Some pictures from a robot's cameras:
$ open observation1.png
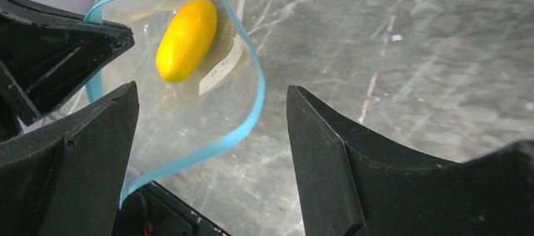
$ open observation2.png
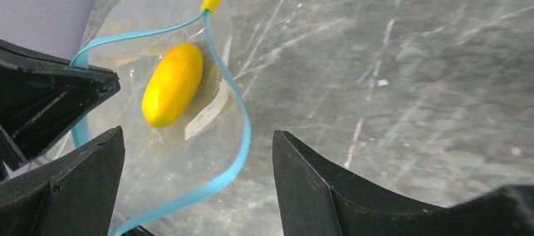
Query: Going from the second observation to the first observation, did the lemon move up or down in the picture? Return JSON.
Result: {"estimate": "up"}
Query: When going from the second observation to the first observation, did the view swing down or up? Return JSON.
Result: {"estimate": "down"}
